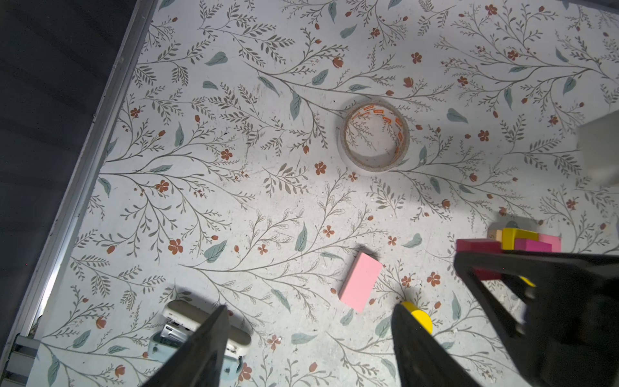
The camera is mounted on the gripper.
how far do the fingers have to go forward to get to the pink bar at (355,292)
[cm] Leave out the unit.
12.1
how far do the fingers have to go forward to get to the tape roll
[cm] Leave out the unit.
24.1
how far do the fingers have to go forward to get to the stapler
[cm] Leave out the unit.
9.6
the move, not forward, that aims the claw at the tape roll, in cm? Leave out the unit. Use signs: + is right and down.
9.5, -1.7
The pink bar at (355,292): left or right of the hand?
right
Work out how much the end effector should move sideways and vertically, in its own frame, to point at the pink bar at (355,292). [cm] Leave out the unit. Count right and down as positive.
5.7, 12.7
